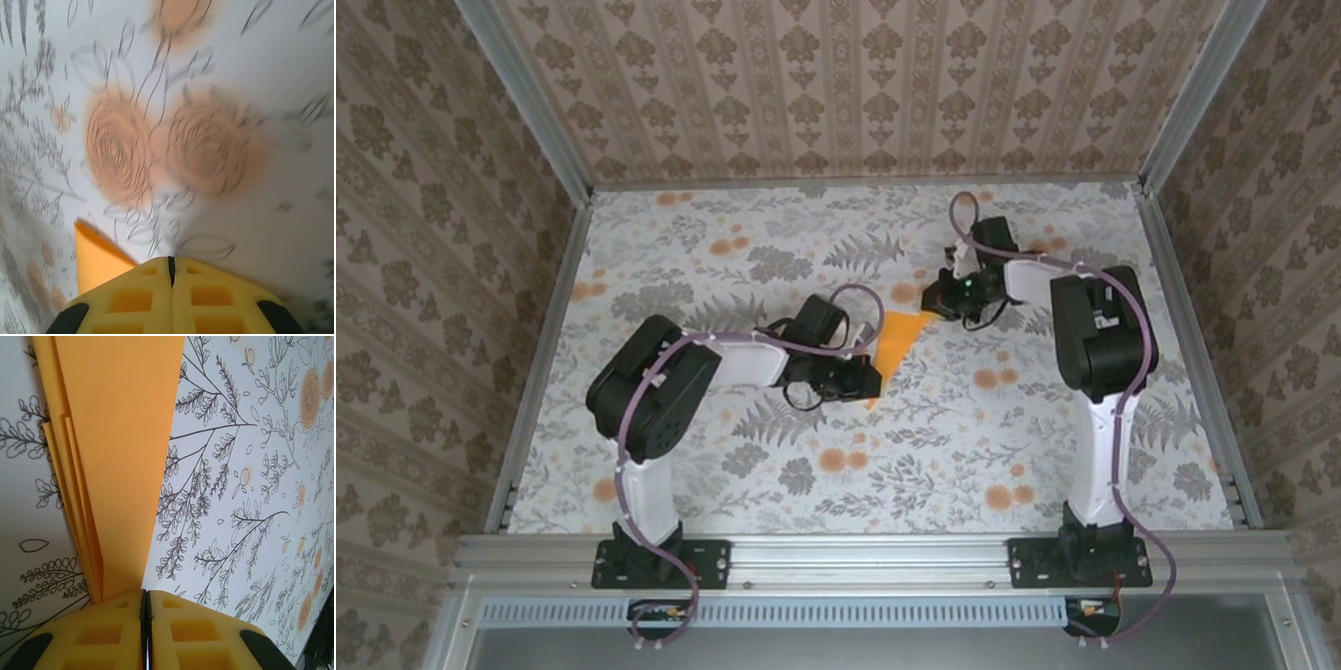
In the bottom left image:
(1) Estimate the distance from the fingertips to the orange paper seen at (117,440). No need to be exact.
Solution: Distance is 6cm.
